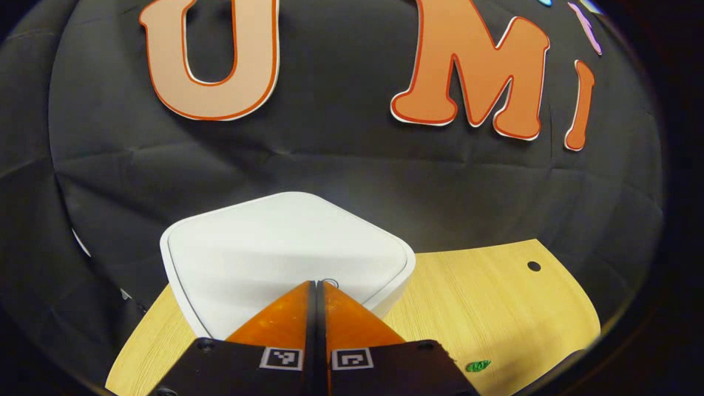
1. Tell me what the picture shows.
A gripper with orange fingertips points toward a smooth white object on a light wooden table, with a black cloth backdrop bearing large orange letters behind it.
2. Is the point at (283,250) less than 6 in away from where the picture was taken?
No
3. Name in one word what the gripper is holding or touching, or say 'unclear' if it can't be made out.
Unclear
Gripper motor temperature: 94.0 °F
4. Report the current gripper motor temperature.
The gripper motor temperature is 94.0 °F.
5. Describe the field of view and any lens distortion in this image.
It is a wide-angle, fisheye-like view with curved edges and dark corners.
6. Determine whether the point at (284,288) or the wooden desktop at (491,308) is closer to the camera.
The point at (284,288)
